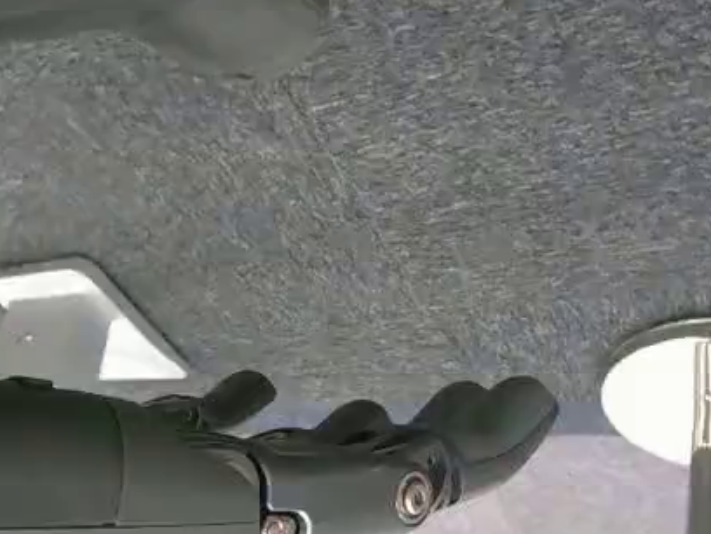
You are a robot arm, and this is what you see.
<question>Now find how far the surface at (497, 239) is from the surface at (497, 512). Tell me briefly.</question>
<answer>Around 28.8 inches.</answer>
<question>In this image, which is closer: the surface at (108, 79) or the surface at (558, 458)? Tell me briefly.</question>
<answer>The surface at (108, 79) is closest.</answer>
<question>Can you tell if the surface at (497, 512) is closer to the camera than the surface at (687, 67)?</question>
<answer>No</answer>
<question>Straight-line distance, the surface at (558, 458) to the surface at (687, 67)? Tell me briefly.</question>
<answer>28.7 inches</answer>
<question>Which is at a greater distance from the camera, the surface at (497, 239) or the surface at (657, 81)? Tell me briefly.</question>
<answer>Farther: the surface at (497, 239)</answer>
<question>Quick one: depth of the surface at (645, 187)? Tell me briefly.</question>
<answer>It's about 31.8 inches away.</answer>
